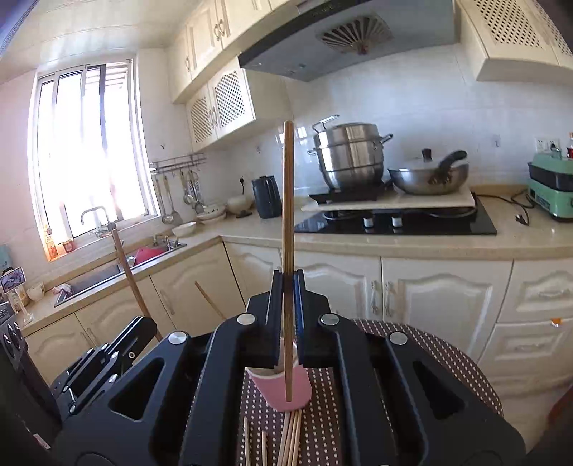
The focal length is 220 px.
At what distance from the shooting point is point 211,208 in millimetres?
1510

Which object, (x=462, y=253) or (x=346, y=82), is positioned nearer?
(x=462, y=253)

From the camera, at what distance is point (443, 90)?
0.696m

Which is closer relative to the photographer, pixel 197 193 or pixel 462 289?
pixel 462 289

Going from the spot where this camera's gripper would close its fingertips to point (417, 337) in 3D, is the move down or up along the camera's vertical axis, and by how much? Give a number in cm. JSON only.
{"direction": "down", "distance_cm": 18.9}

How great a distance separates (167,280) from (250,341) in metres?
1.006

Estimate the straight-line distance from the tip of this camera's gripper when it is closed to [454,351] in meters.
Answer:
0.378

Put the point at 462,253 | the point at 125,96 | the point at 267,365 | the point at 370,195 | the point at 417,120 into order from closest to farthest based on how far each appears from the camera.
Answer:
the point at 267,365 → the point at 462,253 → the point at 370,195 → the point at 417,120 → the point at 125,96

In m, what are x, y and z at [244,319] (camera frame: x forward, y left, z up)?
(0.080, 0.017, -0.039)

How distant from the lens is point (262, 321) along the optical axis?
8.3 cm

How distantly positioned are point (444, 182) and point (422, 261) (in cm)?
25.6

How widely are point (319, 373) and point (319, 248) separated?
44.3 centimetres

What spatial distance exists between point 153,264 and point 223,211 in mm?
769

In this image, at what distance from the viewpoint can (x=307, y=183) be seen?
140.8 centimetres

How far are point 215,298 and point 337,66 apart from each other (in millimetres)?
1399

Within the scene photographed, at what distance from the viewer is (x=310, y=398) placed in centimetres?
27.2

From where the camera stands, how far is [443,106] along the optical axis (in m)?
0.729

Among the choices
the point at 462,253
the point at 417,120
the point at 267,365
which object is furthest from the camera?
the point at 417,120

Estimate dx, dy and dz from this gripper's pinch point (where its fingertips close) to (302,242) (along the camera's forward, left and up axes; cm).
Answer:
(63.4, -4.9, -3.8)

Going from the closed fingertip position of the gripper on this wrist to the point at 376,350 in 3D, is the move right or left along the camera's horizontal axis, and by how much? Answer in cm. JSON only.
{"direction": "right", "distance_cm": 3.2}

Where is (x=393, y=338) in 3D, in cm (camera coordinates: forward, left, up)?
(6.7, -3.9, -4.4)

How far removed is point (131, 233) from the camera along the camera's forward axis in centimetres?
121.5

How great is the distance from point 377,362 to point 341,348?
0.060ft

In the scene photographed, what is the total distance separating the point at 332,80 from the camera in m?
1.039

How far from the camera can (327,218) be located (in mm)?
933

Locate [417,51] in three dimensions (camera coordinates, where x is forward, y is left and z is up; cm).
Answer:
(68.7, -62.7, 81.8)

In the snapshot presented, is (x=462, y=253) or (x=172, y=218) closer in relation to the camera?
(x=462, y=253)
